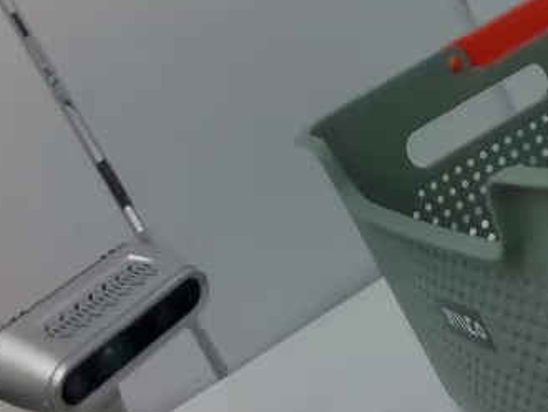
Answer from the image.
Q: Depth reading at the surface at [334, 52]? A rough figure will do.
A: 90 cm
Q: Depth reading at the surface at [311, 218]? A rough figure will do.
A: 91 cm
Q: Depth reading at the surface at [10, 152]? A rough figure will do.
A: 84 cm
Q: Depth reading at the surface at [362, 83]? A rough figure will do.
A: 91 cm
